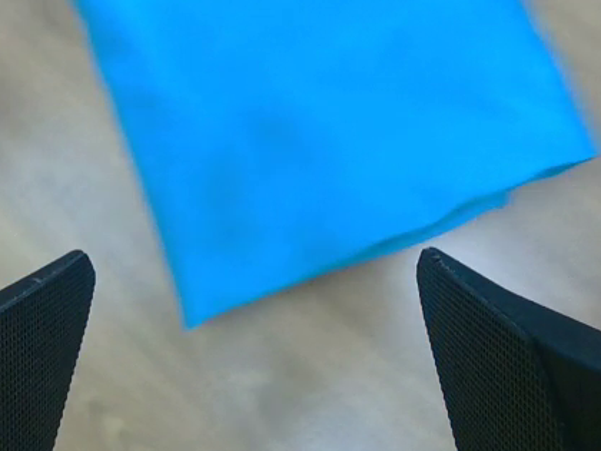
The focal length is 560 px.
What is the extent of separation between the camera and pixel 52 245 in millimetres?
296

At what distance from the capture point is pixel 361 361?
0.935ft

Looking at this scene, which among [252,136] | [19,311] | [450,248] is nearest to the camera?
[19,311]

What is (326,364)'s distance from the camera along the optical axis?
28.6cm

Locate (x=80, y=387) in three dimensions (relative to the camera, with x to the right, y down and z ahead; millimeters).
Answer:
(-116, 85, 297)

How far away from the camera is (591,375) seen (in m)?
0.072

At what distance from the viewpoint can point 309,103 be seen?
25.0 cm

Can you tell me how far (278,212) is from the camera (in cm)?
25.8

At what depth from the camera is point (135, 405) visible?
0.967 feet

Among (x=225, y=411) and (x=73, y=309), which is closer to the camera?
(x=73, y=309)

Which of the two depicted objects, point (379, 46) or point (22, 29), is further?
point (22, 29)

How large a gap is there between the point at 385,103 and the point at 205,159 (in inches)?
3.38

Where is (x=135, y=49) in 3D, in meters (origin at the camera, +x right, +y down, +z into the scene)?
(-0.075, -0.080, 0.247)

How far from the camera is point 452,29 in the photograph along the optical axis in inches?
10.05

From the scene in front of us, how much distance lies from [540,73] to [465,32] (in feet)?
0.125

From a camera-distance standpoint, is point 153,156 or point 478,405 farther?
point 153,156

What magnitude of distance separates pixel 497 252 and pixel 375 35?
12.0 cm

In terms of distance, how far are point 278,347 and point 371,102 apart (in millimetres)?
129

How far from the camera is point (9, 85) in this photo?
295 mm

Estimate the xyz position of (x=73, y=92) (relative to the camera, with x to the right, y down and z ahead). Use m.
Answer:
(-0.122, -0.071, 0.292)

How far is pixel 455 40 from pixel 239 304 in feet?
0.518

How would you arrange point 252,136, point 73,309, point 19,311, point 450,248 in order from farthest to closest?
point 450,248 → point 252,136 → point 73,309 → point 19,311

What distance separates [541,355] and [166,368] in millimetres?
240
